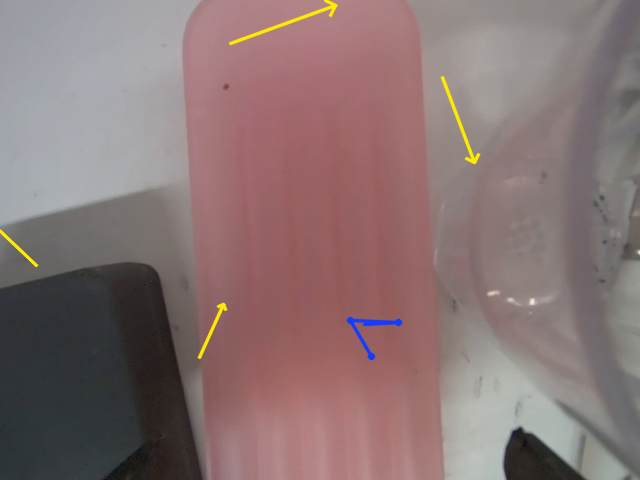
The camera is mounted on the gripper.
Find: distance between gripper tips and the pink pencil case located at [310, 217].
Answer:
approximately 2.5 inches
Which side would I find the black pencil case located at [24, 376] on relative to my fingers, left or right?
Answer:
left
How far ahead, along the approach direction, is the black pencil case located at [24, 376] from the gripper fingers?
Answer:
approximately 0.5 inches
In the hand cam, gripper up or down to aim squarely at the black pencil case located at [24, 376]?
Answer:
up
